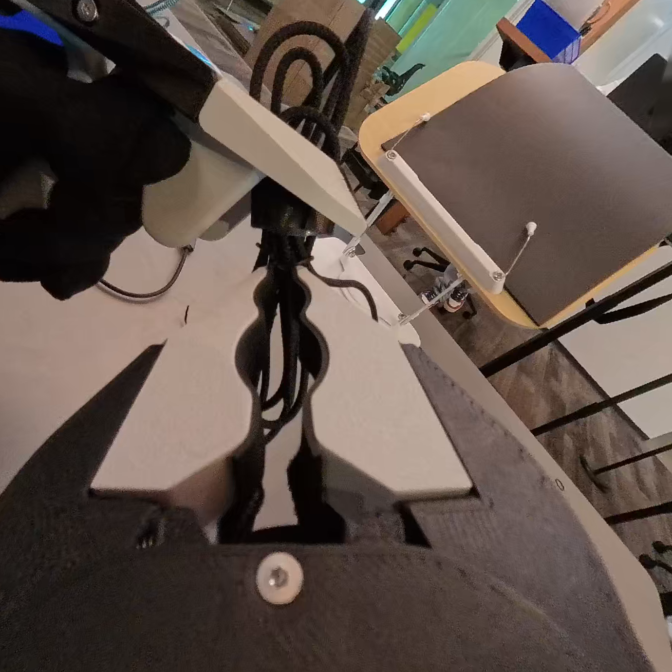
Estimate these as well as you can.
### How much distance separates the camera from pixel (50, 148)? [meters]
about 0.11 m

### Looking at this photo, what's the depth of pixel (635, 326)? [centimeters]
about 403 cm

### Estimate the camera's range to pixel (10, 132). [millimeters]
about 107 mm

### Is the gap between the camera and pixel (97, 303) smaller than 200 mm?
no

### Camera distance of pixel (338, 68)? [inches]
about 5 in

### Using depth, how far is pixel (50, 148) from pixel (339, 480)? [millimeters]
about 131 mm

